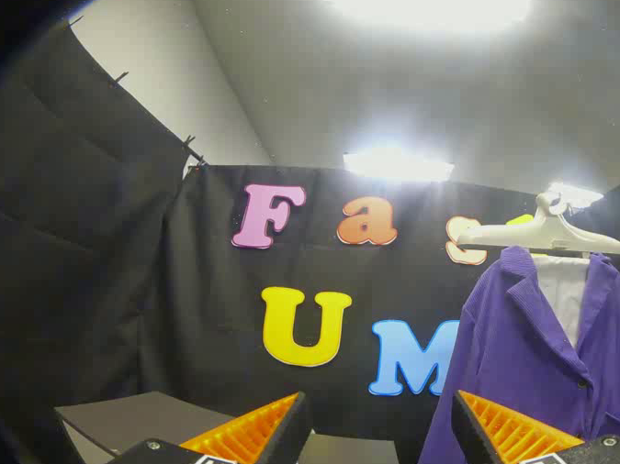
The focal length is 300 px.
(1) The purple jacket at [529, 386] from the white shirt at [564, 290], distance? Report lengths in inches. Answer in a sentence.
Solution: The straight-line distance between the purple jacket at [529, 386] and the white shirt at [564, 290] is 8.2 inches.
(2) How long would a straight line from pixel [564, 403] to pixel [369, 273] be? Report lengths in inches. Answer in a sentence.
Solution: A string stretched from pixel [564, 403] to pixel [369, 273] would measure 32.1 inches.
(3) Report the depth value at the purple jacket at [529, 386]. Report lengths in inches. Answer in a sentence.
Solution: The purple jacket at [529, 386] lies at roughly 11.8 inches from the camera.
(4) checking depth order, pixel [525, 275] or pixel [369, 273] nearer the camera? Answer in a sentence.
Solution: Between pixel [369, 273] and pixel [525, 275], the nearer to the camera turns out to be pixel [525, 275].
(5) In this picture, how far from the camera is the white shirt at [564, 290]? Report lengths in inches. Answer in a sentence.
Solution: The z-distance from the camera to the white shirt at [564, 290] is 14.6 inches.
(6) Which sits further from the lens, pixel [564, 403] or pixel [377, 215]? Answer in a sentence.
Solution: Of pixel [377, 215] and pixel [564, 403], the more remote from the camera is pixel [377, 215].
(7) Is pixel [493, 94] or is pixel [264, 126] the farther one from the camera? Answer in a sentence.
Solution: Checking pixel [493, 94] against pixel [264, 126], the farther from the camera turns out to be pixel [264, 126].
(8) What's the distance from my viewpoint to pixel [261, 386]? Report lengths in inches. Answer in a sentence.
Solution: The estimated depth of pixel [261, 386] from the camera is 33.6 inches.
